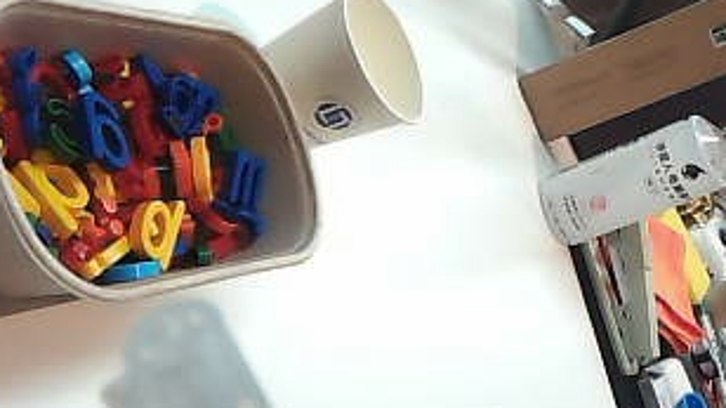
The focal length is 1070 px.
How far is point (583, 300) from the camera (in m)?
0.939
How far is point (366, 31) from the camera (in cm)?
53.7
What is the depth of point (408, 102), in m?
0.545
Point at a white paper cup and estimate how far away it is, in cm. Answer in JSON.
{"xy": [347, 62], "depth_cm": 50.0}
